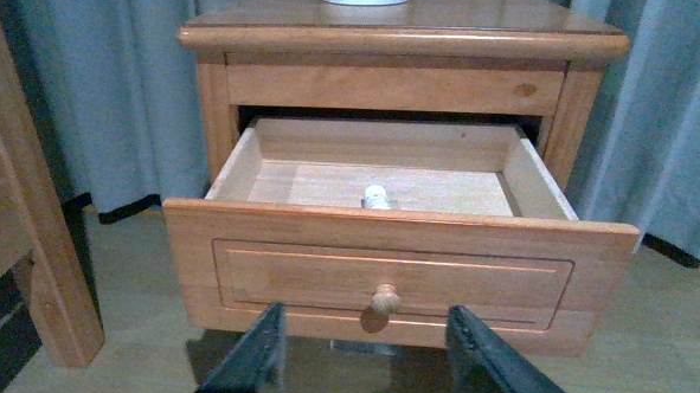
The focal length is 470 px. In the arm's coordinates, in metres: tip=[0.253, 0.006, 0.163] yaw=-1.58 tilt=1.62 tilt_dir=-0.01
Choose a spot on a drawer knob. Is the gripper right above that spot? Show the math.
Drawer knob: at (383, 300)
Going straight down, the gripper lands: below the picture
Gap right in the picture ~ 0.044 m
Gap up in the picture ~ 0.220 m
Picture right, in the arm's axes = (cos(yaw), sin(yaw)) = (cos(-1.58), sin(-1.58)) = (-0.009, -1.000)
Picture up, in the arm's axes = (-sin(yaw), cos(yaw)) = (1.000, -0.009)
Move = gap right * picture right + gap up * picture up = 0.044 * (-0.009, -1.000) + 0.220 * (1.000, -0.009) = (0.220, -0.046) m
Goal = tip + move = (0.253, 0.006) + (0.220, -0.046) = (0.473, -0.040) m
Length of the move = sqrt(0.220**2 + (-0.046)**2) = 0.225 m
Lined up (within 0.02 m)? 0.225 >= 0.02, so no
